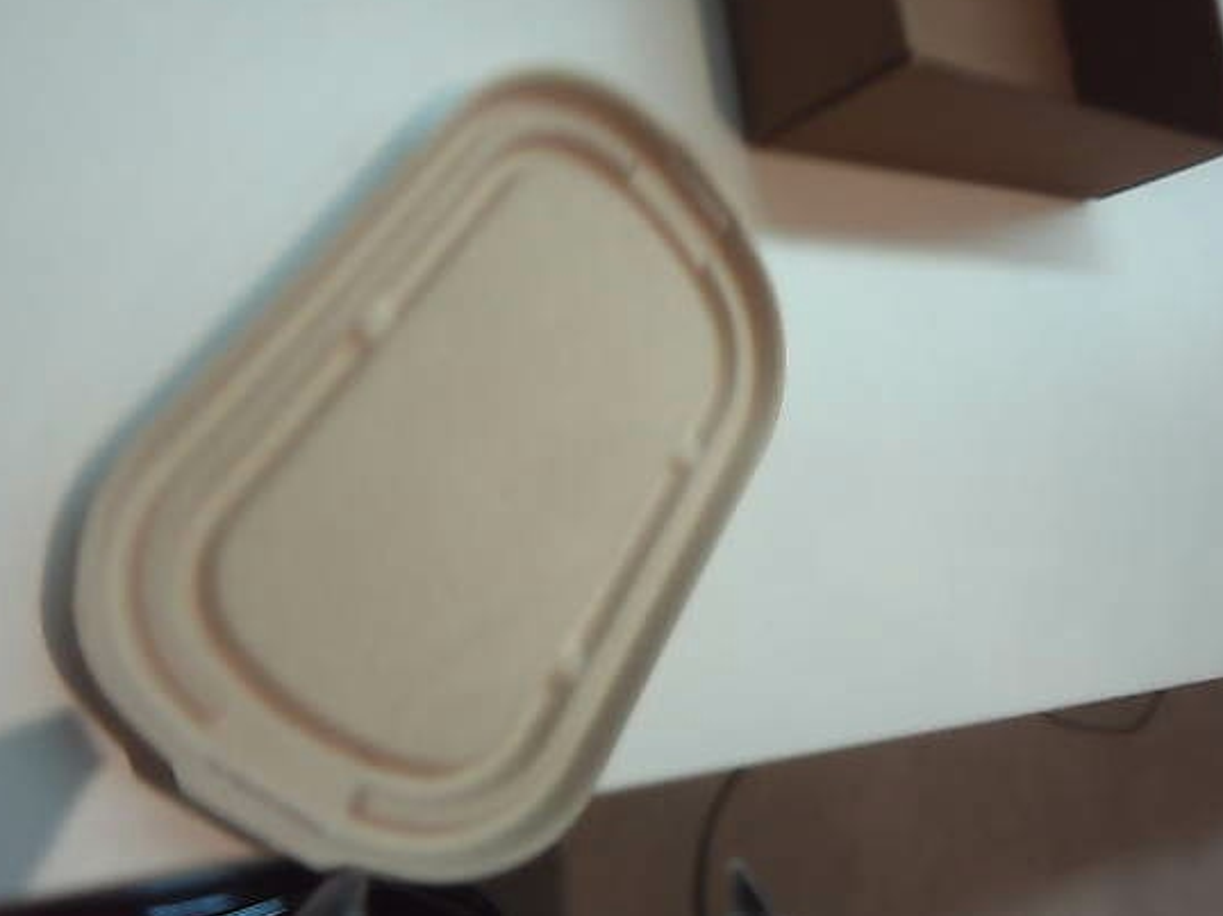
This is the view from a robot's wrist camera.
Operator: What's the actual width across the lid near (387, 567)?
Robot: 12 centimetres
